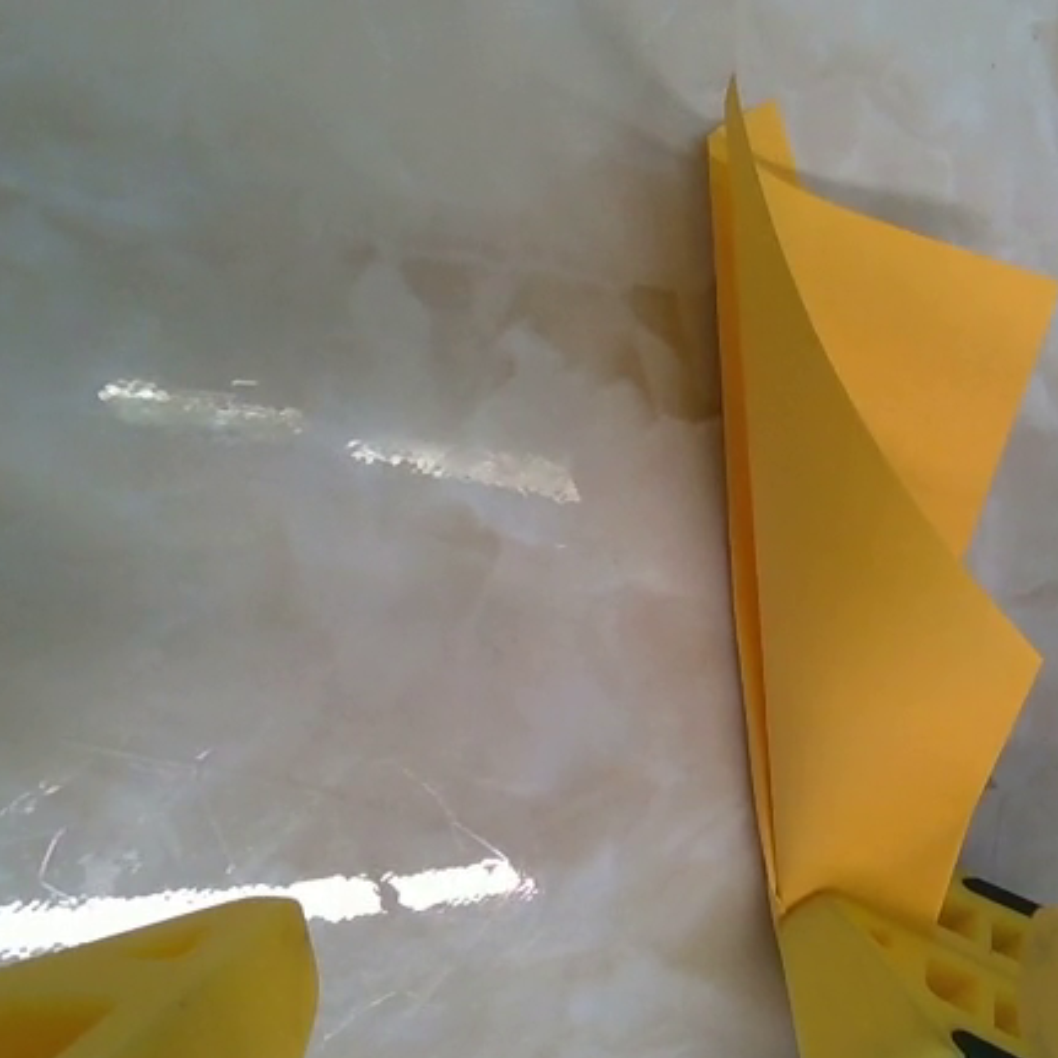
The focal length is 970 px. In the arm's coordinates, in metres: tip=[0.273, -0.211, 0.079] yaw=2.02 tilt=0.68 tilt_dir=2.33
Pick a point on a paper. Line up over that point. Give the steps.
Paper: at (877, 342)
Spot straight below the gripper: (397, 732)
Gap right in the picture ≈ 0.095 m
Gap up in the picture ≈ 0.057 m
Picture right, in the arm's axes = (cos(yaw), sin(yaw)) = (cos(2.02), sin(2.02)) = (-0.434, 0.901)
Picture up, in the arm's axes = (-sin(yaw), cos(yaw)) = (-0.901, -0.434)
Move = gap right × picture right + gap up × picture up = 0.095 × (-0.434, 0.901) + 0.057 × (-0.901, -0.434) = (-0.093, 0.061) m
New position = tip + move = (0.273, -0.211) + (-0.093, 0.061) = (0.180, -0.150) m
Length of the move = √((-0.093)² + 0.061²) = 0.111 m
Lined up before the move (within 0.02 m)? 0.111 ≥ 0.02, so no
